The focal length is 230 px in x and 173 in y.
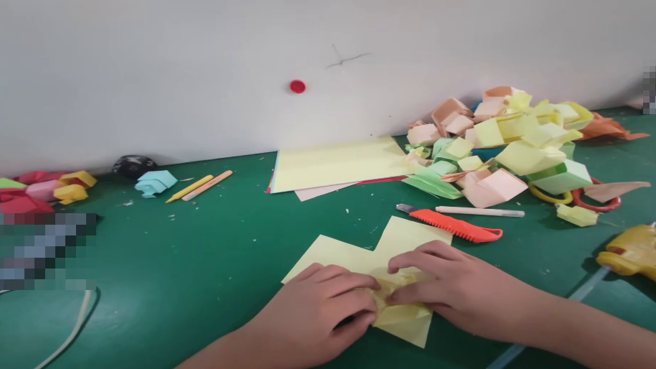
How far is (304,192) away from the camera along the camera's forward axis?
17.69 inches

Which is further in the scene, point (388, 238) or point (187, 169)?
point (187, 169)

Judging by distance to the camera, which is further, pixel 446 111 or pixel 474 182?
pixel 446 111

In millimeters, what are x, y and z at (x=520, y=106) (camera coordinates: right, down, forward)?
(363, -194, 399)

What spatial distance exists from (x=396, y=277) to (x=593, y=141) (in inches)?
23.31

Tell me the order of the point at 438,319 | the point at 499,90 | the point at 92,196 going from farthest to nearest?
the point at 92,196 → the point at 499,90 → the point at 438,319

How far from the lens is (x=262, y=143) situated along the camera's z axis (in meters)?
0.600

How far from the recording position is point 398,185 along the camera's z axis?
422mm

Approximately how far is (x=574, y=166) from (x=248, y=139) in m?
0.649

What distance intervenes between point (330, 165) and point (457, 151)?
0.260 m

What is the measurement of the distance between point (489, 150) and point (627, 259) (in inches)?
10.56

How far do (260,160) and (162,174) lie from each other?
20.5 centimetres

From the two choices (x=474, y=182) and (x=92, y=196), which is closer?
(x=474, y=182)

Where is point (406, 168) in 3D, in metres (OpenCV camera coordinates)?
(0.165, -0.044, 0.465)

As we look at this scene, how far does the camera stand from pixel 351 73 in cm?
56.6

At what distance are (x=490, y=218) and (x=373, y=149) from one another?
1.044 ft

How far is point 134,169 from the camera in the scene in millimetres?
550

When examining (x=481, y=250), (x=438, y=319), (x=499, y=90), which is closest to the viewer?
(x=438, y=319)

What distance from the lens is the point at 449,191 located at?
36.5cm

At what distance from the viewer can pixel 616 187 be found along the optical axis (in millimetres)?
323

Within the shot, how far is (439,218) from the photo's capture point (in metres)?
0.325

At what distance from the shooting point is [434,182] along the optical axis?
1.263 feet

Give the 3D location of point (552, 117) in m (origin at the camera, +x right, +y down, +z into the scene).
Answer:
(0.365, -0.145, 0.341)
